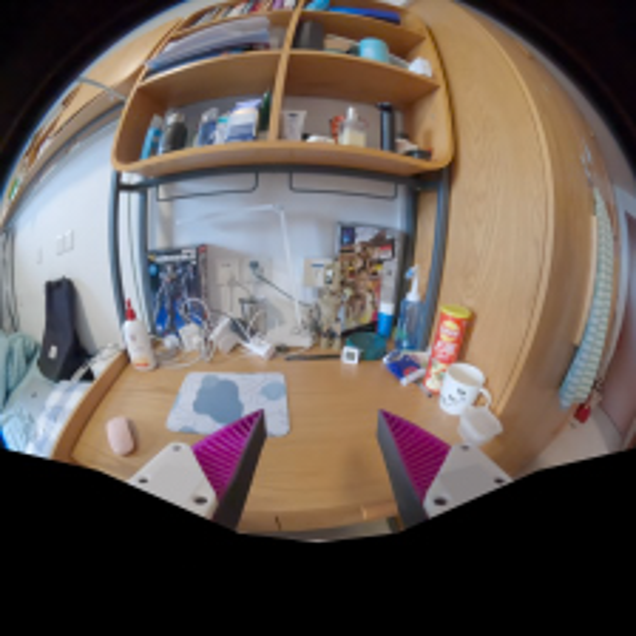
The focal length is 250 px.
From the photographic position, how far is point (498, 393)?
0.403m

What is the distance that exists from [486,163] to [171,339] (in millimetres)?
1003

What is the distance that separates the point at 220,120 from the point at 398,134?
500 mm

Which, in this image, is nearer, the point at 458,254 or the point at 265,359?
the point at 458,254

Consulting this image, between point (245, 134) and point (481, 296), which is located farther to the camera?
point (481, 296)

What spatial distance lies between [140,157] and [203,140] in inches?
7.78

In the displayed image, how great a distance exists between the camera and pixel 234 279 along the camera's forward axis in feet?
2.549

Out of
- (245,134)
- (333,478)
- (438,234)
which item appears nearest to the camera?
(333,478)

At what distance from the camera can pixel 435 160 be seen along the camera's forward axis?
1.417 feet

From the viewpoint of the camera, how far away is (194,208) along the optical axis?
0.674m

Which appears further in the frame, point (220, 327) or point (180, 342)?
point (180, 342)

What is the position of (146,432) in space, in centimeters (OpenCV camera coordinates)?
(-35.9, 24.1, 37.7)

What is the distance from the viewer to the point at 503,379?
15.39 inches

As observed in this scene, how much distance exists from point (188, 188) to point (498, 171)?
0.858m

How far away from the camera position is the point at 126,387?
0.488 metres

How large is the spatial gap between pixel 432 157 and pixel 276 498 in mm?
751

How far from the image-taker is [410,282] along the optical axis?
0.782 metres

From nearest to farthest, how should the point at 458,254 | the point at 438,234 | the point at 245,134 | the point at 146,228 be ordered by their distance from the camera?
the point at 245,134 < the point at 458,254 < the point at 438,234 < the point at 146,228

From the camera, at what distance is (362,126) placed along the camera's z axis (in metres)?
0.407

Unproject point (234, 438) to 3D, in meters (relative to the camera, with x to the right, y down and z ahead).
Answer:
(-0.044, 0.063, 0.113)

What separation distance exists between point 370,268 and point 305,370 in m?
0.363

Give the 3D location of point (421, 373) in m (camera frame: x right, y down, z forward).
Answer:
(0.265, 0.144, 0.592)

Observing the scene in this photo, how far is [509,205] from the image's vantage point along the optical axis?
13.16 inches
